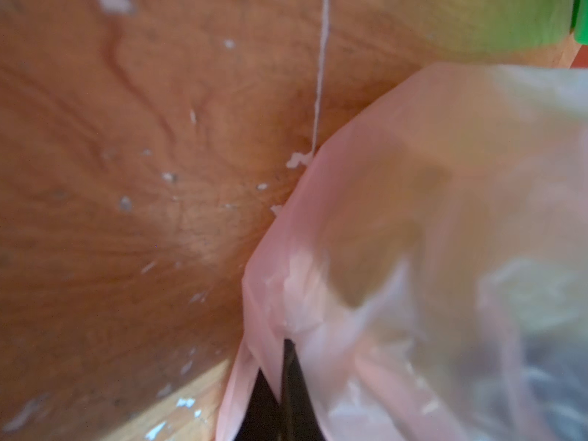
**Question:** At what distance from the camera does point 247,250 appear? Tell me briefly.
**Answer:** Close to 0.07 m.

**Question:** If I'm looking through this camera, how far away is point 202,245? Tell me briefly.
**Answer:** The camera is 0.06 m from point 202,245.

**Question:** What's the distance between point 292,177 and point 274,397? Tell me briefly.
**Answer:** Close to 0.06 m.

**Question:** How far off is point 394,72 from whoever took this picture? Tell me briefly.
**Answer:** Around 0.09 m.

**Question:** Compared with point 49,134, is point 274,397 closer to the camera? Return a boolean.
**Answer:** false

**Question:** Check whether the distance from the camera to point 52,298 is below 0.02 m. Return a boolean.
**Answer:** false

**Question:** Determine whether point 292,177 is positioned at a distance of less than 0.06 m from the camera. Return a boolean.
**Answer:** false

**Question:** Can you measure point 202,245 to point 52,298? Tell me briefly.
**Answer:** My estimate is 0.03 m.

